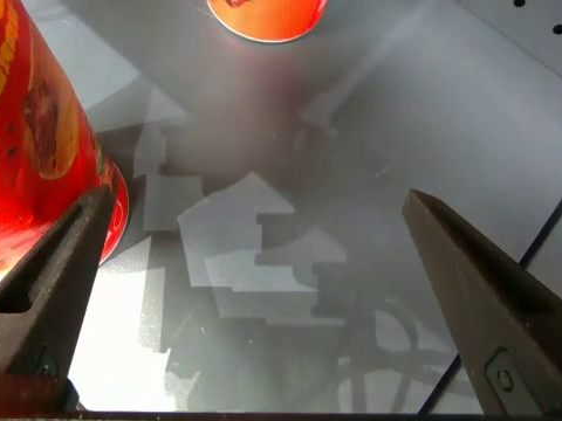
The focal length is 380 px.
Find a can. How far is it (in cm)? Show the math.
Position in the image: (267, 21)
Endpoints: (220, 21), (317, 21)
Size in pixels = 317 - 220 = 97 px
Real size ~ 5.2 cm
Distance from the camera = focal length * real size / size in pixels = 380 * 5.2 / 97 = 20.4 cm
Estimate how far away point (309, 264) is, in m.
0.172
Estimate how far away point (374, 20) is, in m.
0.206
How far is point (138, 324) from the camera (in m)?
0.166
